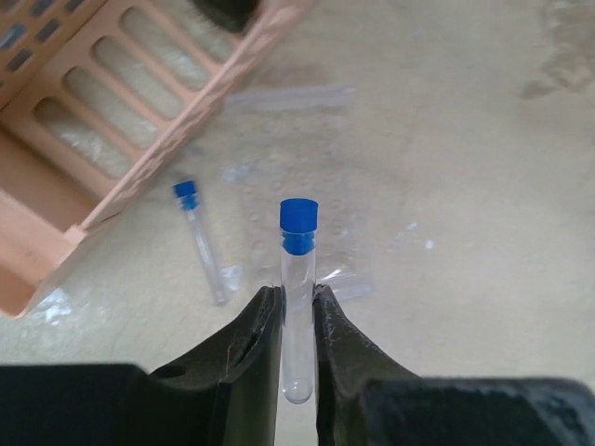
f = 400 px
* **the spot at (284, 183) camera depth (centimeters):** 27.2
* **distance from the spot at (284, 183) to the spot at (356, 314) (centimeters):** 11.2
* **foreground pick, the spot at (146, 127) vs the spot at (405, 268):** spot at (146, 127)
* **the spot at (146, 127) ↔ the spot at (244, 77) distance (centimeters):** 6.9
* **3D distance between the spot at (405, 268) and the spot at (373, 72) (centimeters):** 14.6
* **the spot at (373, 72) distance from viewpoint (centimeters):** 27.7
* **the spot at (356, 314) depth (from camera) (centimeters):** 29.7
* **the spot at (487, 78) distance from lens (centimeters):** 29.8
